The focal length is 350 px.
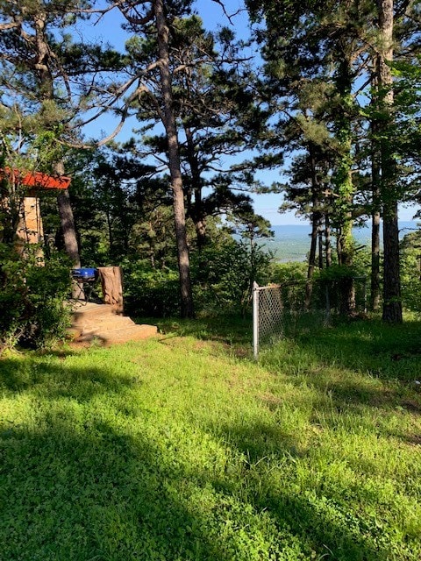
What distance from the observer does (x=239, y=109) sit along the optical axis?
37.2ft

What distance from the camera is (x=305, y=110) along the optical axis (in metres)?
11.7

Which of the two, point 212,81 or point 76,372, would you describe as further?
point 212,81

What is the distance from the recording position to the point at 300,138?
12992mm

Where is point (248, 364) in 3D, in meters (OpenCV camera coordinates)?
(0.59, 1.29, 5.40)

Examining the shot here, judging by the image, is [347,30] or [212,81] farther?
[212,81]

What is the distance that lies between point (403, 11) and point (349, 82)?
200 centimetres

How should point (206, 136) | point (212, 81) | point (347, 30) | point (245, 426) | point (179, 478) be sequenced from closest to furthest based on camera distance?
point (179, 478), point (245, 426), point (347, 30), point (212, 81), point (206, 136)

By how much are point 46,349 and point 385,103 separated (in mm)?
6539

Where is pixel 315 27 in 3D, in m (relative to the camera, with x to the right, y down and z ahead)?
(2.42, -5.84, 8.10)

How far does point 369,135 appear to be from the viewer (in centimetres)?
598

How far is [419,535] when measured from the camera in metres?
2.03

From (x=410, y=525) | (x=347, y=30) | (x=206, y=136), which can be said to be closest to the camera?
(x=410, y=525)

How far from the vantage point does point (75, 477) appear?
261 centimetres

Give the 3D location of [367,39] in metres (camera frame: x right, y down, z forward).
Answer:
(3.35, -5.14, 7.48)

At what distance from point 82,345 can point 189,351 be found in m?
2.02

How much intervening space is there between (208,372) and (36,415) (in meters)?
2.25

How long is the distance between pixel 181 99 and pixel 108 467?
1213 cm

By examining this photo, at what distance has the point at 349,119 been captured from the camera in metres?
9.88

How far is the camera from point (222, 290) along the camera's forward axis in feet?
37.3

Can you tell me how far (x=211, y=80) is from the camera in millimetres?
11070

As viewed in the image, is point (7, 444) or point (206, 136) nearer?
point (7, 444)

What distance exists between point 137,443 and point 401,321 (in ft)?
23.4
